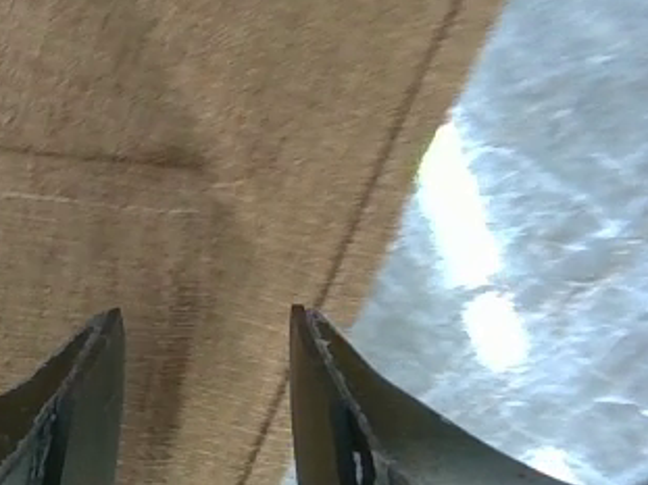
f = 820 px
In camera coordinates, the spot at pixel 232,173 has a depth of 164 millimetres.
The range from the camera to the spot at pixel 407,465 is 82 millimetres.
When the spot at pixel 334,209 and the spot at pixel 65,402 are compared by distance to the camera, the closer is the spot at pixel 65,402.
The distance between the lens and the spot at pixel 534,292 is 184 millimetres.
